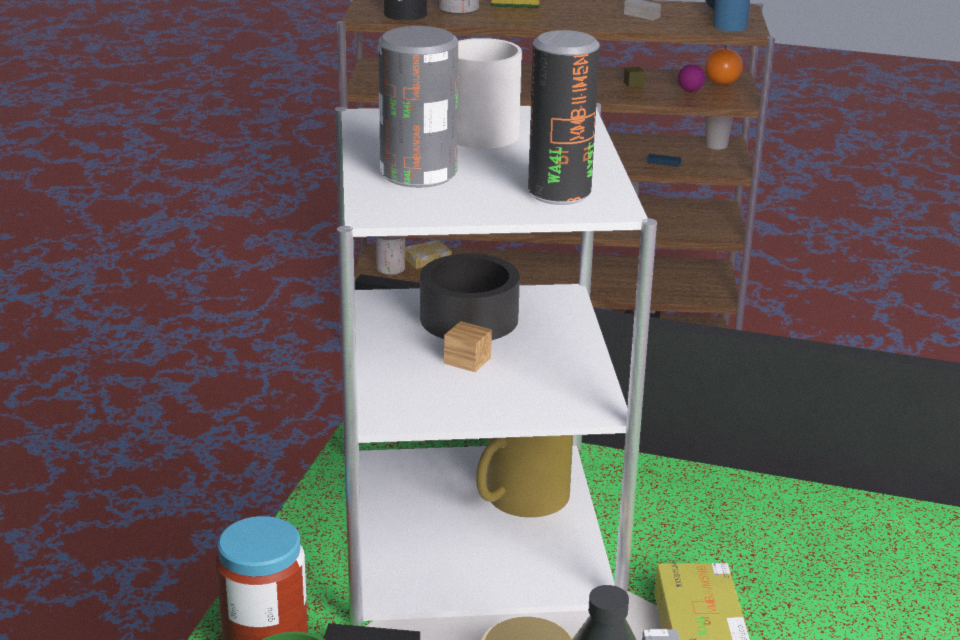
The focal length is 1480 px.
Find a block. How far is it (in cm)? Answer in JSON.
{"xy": [467, 346], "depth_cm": 135.4}
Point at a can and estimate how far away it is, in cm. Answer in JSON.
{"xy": [418, 106], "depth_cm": 120.9}
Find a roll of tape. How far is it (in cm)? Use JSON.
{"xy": [469, 306], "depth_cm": 139.3}
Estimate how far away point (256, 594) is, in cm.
126.3
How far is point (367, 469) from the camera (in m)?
1.56
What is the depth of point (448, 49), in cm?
119.9
